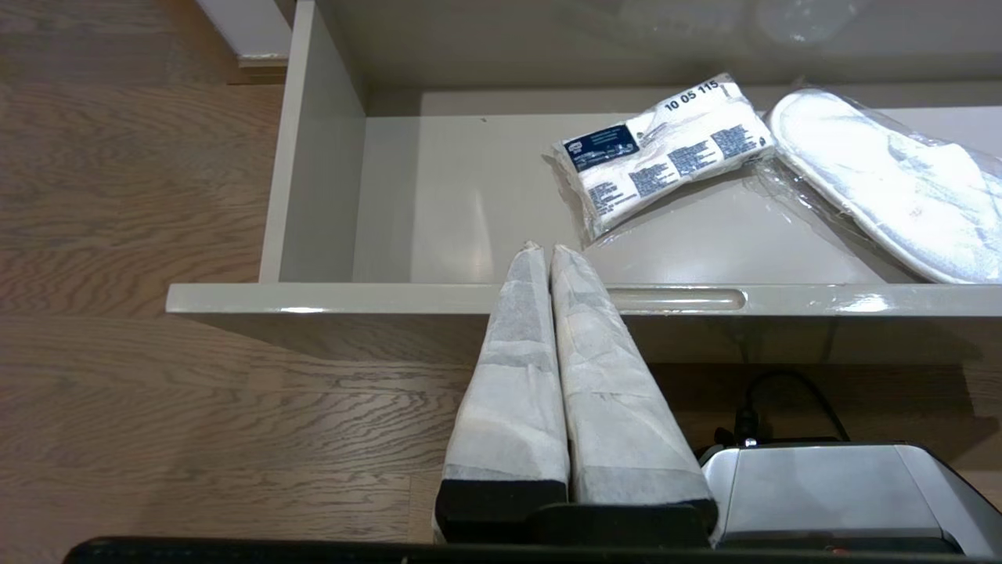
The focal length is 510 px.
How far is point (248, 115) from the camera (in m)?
1.064
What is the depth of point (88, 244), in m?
0.999
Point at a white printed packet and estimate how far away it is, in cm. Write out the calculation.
Location: (701, 134)
Endpoints: (575, 191), (754, 111)
Apparent size = √((754 − 575)² + (191 − 111)²) = 196 px
Real size ≈ 19.3 cm
Distance from the camera = focal length × real size / apparent size = 510 × 19.3 / 196 = 50.2 cm
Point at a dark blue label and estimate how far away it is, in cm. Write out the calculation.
Location: (610, 143)
Endpoints: (571, 158), (632, 136)
Apparent size = √((632 − 571)² + (158 − 136)²) = 65 px
Real size ≈ 6.8 cm
Distance from the camera = focal length × real size / apparent size = 510 × 6.8 / 65 = 53.4 cm
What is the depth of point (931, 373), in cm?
84.3
